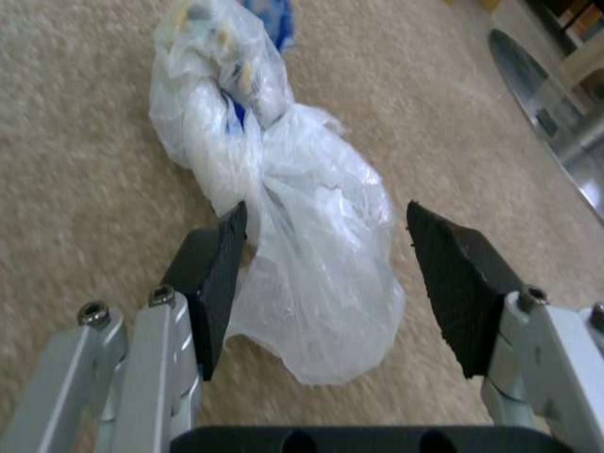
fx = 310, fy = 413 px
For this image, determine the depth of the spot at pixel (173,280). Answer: approximately 8.4 cm
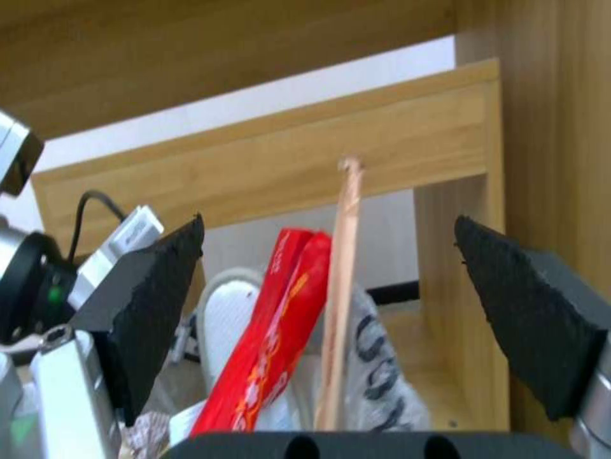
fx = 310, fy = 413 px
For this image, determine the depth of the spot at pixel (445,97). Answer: approximately 33.9 cm
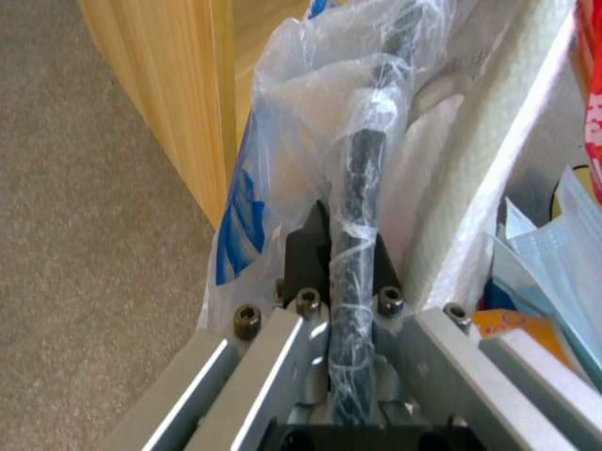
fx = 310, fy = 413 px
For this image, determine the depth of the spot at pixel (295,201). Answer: approximately 14.9 cm
